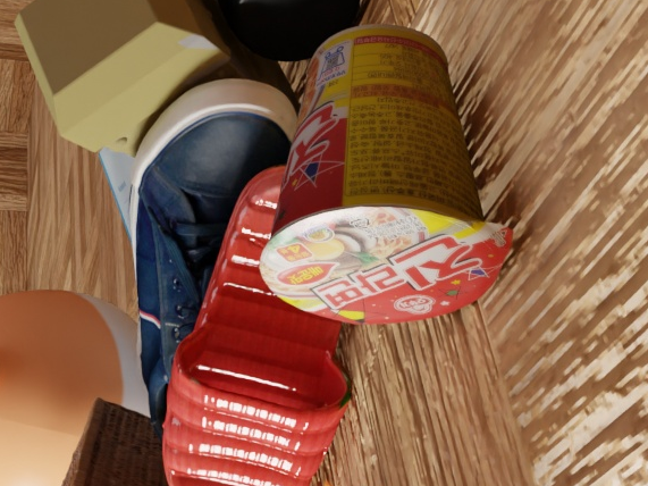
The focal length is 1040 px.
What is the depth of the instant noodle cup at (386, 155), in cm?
47.1
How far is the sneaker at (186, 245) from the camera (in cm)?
65.3
